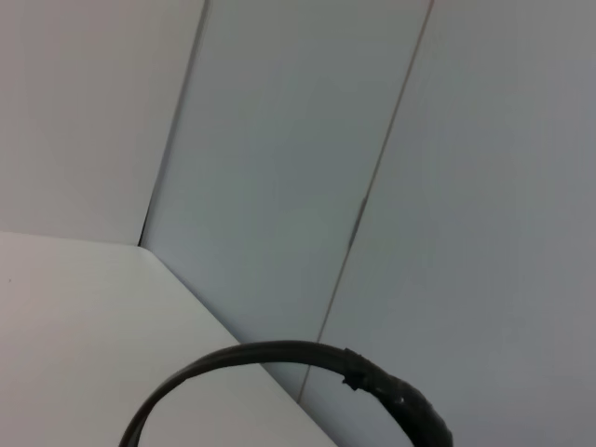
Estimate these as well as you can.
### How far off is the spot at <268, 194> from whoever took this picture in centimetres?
about 60.8 centimeters

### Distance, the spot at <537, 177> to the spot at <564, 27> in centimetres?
about 10.2 centimeters

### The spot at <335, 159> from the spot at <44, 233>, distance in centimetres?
about 41.8 centimeters

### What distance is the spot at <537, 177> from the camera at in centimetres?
about 38.8 centimeters

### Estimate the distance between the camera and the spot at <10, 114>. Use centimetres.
about 65.4 centimeters

